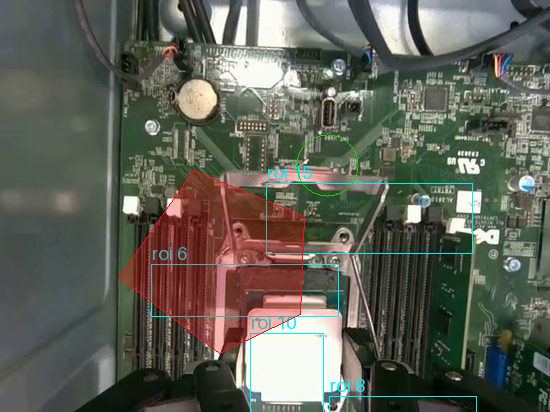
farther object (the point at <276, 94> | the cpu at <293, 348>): The point at <276, 94>.
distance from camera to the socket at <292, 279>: 164 millimeters.
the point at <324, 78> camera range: 178 millimeters.
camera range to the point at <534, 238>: 184 millimeters.
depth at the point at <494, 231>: 184 millimeters.
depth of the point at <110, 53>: 165 millimeters.
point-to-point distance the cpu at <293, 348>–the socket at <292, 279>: 31 millimeters.
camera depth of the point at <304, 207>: 181 millimeters.
